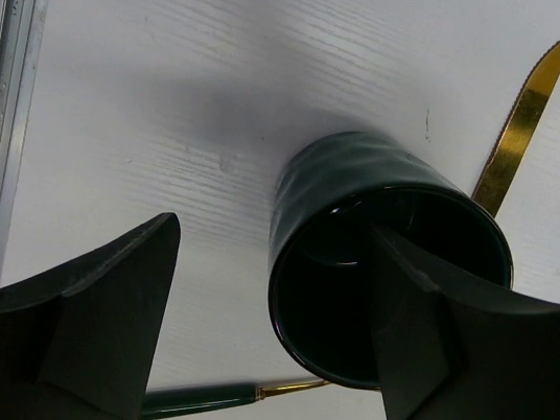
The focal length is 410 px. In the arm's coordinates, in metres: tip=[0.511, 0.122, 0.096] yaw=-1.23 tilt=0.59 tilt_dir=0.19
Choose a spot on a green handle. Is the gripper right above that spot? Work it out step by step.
Green handle: pixel (180, 401)
Spot straight below the gripper: (259, 169)
Gap right in the image ≈ -0.054 m
Gap up in the image ≈ -0.157 m
Image right, in the arm's axes = (cos(yaw), sin(yaw)) = (cos(-1.23), sin(-1.23)) = (0.334, -0.942)
Image up, in the arm's axes = (-sin(yaw), cos(yaw)) = (0.942, 0.334)
Move = gap right × image right + gap up × image up = -0.054 × (0.334, -0.942) + (-0.157) × (0.942, 0.334) = (-0.166, -0.002) m
Goal = tip + move = (0.511, 0.122) + (-0.166, -0.002) = (0.345, 0.120) m
Length of the move = √((-0.166)² + (-0.002)²) = 0.166 m
Lined up (within 0.02 m)? 0.166 ≥ 0.02, so no
